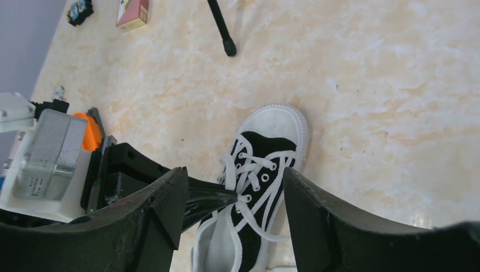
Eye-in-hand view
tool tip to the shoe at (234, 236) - 127 mm.
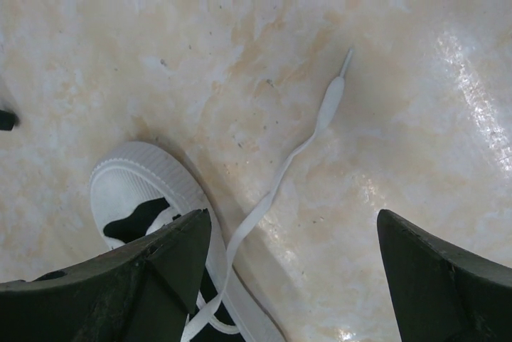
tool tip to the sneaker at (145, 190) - 125 mm.
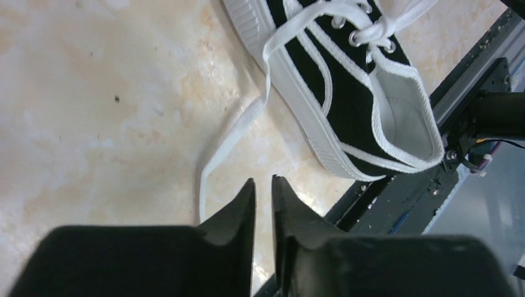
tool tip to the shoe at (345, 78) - 84 mm.
